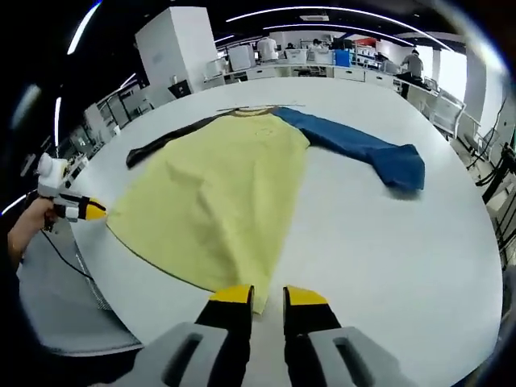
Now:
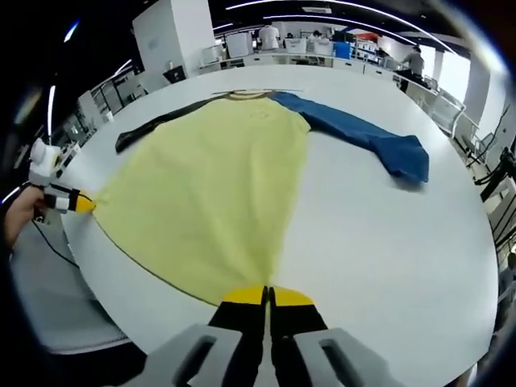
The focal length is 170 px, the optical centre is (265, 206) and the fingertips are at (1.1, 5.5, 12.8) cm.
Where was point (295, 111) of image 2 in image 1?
[296, 127]
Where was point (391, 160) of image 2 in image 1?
[386, 171]
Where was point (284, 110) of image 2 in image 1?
[286, 126]
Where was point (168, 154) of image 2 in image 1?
[179, 171]
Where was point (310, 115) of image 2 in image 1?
[309, 131]
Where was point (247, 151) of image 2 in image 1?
[251, 166]
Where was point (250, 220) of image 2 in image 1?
[254, 229]
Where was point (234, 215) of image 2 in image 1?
[240, 225]
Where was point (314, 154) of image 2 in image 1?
[313, 168]
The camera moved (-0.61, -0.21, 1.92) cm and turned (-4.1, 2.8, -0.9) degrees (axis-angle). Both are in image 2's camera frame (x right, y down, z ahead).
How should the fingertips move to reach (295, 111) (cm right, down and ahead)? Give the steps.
In image 1: (296, 127)
Lens distortion: too large to triangulate
Depth by eye ≈ 25.8 cm
Right of the camera ≈ 5.2 cm
Down from the camera ≈ -16.5 cm
Offset = (right, down, depth) - fingertips = (5.2, -16.5, 25.8) - (1.1, 5.5, 12.8) = (4.1, -22.0, 13.0) cm
Between the fingers? no
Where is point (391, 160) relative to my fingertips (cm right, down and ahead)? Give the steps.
In image 1: (386, 171)
Lens distortion: too large to triangulate
Depth by eye ≈ 17.5 cm
Right of the camera ≈ 16.8 cm
Down from the camera ≈ -6.1 cm
Offset = (right, down, depth) - fingertips = (16.8, -6.1, 17.5) - (1.1, 5.5, 12.8) = (15.7, -11.6, 4.7) cm
Between the fingers? no
